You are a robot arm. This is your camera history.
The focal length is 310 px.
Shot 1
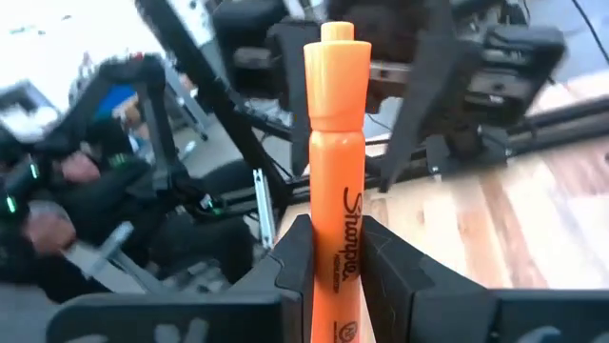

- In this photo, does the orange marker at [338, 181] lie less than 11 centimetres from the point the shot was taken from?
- yes
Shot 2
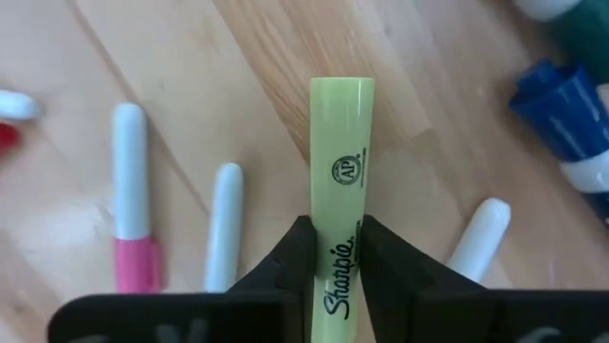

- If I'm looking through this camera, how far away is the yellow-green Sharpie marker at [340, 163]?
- Somewhere near 9 centimetres.
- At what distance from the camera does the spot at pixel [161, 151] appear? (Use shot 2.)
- 12 centimetres, roughly.
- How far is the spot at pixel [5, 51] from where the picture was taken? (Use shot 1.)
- The spot at pixel [5, 51] sits about 342 centimetres away.
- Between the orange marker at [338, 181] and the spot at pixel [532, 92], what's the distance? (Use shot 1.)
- The distance is about 15 centimetres.
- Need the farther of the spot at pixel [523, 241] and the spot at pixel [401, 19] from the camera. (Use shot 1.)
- The spot at pixel [523, 241].
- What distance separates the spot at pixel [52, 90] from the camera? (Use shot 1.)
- Maybe 369 centimetres.
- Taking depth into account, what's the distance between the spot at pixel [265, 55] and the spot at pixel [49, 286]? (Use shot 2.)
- I get 15 centimetres.
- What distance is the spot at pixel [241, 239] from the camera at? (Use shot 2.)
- 12 centimetres from the camera.
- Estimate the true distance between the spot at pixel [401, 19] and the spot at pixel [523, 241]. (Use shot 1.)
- About 34 centimetres.
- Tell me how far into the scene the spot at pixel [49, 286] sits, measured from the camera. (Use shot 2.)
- Its depth is about 14 centimetres.
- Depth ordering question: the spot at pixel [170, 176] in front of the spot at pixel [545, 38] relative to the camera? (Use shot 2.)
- no
